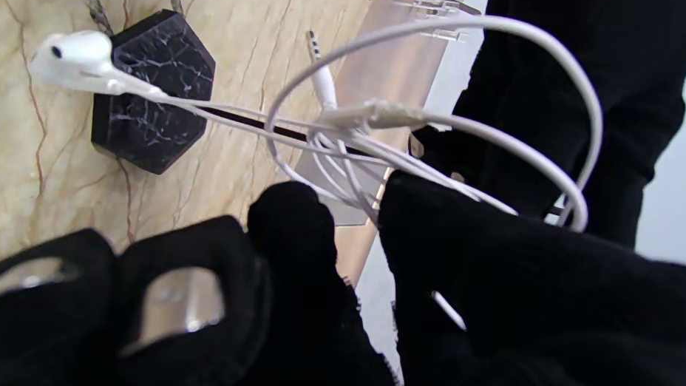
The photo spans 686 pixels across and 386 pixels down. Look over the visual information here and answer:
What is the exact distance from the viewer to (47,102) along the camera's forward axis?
190 mm

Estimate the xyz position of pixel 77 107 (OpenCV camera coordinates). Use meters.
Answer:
(-0.135, -0.043, 0.206)

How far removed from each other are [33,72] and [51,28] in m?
0.021

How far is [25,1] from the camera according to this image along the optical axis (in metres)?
0.167

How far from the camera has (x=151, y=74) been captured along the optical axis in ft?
0.738

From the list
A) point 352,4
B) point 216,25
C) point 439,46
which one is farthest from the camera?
point 439,46

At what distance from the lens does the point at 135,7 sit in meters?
0.220

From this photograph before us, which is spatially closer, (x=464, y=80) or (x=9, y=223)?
(x=9, y=223)

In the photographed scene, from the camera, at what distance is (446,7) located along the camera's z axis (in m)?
0.764

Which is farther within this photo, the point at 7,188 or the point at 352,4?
the point at 352,4

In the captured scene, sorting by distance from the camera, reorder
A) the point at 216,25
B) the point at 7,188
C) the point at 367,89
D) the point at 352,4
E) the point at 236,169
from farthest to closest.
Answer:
the point at 367,89 > the point at 352,4 > the point at 236,169 > the point at 216,25 > the point at 7,188

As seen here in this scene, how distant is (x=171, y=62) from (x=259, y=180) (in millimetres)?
224

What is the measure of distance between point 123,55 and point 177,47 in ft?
0.119

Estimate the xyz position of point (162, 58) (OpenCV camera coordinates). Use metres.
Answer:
(-0.102, -0.076, 0.230)

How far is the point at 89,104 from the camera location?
0.212 meters

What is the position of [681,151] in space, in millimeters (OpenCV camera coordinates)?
(542, -66, 632)

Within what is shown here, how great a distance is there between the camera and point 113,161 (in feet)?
0.788

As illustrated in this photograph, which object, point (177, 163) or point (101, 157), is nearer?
point (101, 157)

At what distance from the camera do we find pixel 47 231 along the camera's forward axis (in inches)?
8.36

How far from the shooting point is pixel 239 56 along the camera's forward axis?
0.334 meters

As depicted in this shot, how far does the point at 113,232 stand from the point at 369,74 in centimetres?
51.4

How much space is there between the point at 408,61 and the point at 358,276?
0.384 meters

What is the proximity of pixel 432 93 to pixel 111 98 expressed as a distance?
1.820 ft
